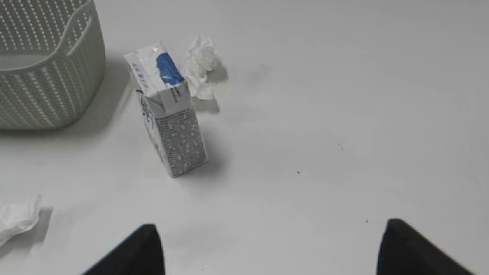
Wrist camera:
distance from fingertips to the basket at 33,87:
363mm
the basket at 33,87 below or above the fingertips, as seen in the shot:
above
